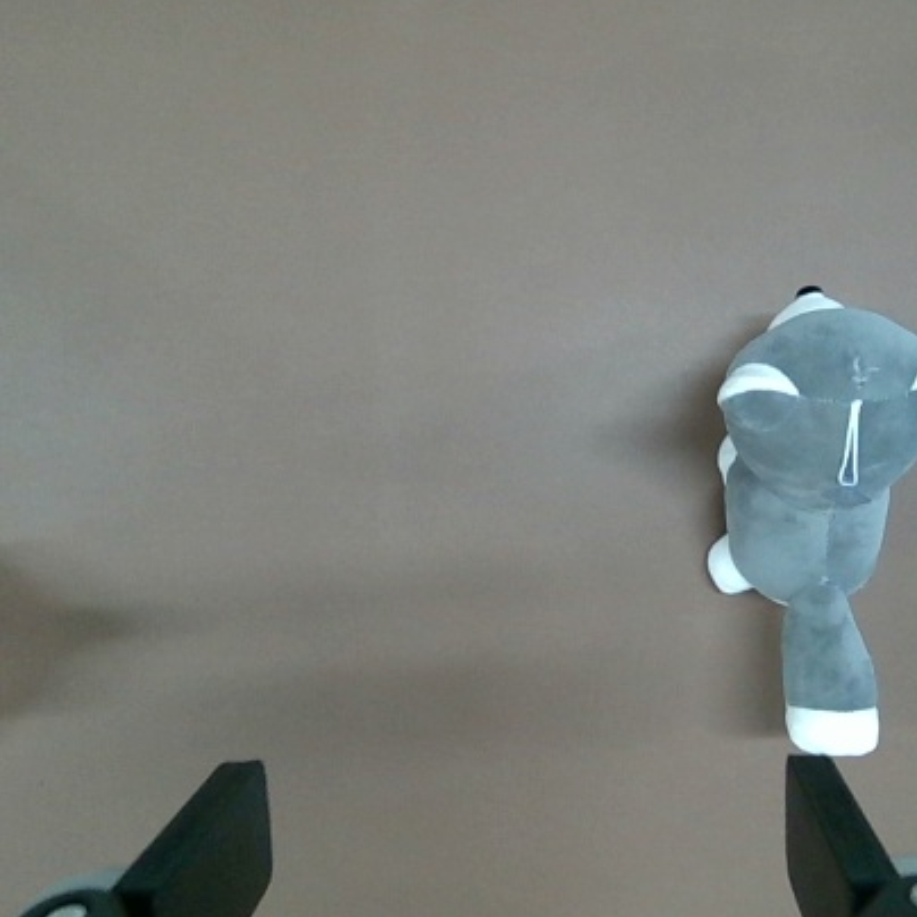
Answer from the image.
Are my fingertips within 200 millimetres of the husky plush located at <829, 507>? no
